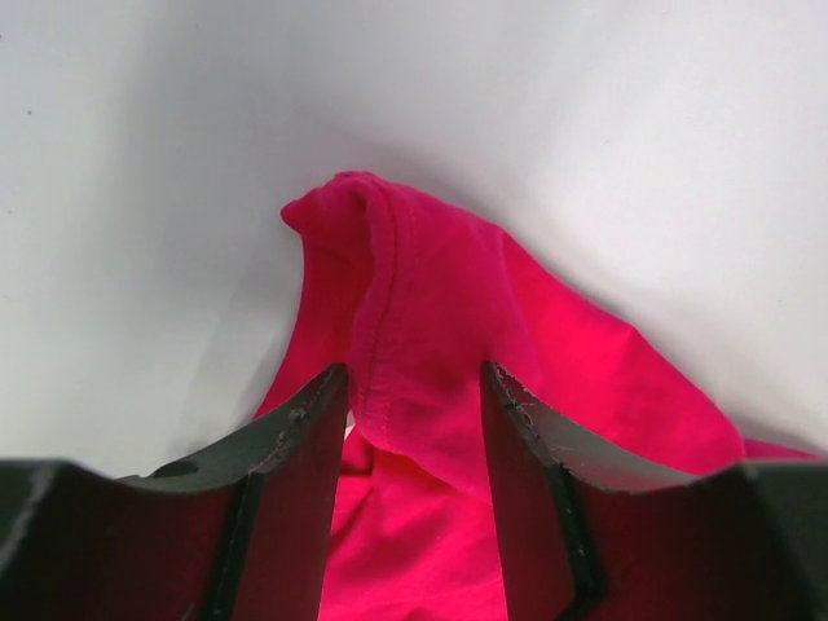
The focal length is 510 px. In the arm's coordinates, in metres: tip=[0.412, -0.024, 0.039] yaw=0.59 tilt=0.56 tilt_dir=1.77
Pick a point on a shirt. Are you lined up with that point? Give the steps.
Shirt: at (427, 298)
Spot straight below the gripper: (410, 371)
Error right in the picture ≈ 0.005 m
Error up in the picture ≈ 0.022 m
Picture right, in the arm's axes = (cos(yaw), sin(yaw)) = (cos(0.59), sin(0.59)) = (0.831, 0.556)
Picture up, in the arm's axes = (-sin(yaw), cos(yaw)) = (-0.556, 0.831)
Move = error right · picture right + error up · picture up = 0.005 · (0.831, 0.556) + 0.022 · (-0.556, 0.831) = (-0.008, 0.021) m
Target = tip + move = (0.412, -0.024) + (-0.008, 0.021) = (0.404, -0.003) m
Length of the move = √((-0.008)² + 0.021²) = 0.022 m
Lined up (within 0.02 m)? 0.022 ≥ 0.02, so no
